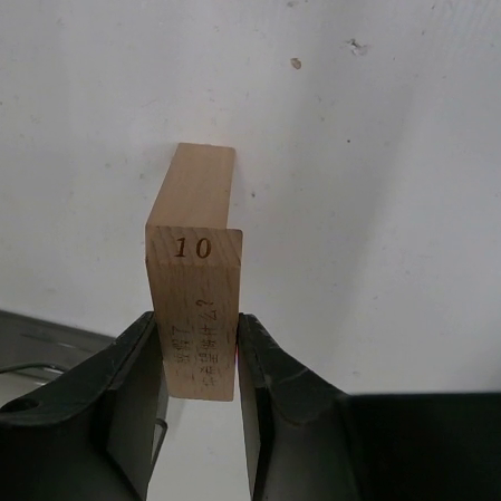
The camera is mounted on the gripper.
The upright light-tan block seen at (195, 301): how wide?
About 1.0 inches
distance from camera to the dark translucent grey box seen at (0, 346)?
About 13.0 inches
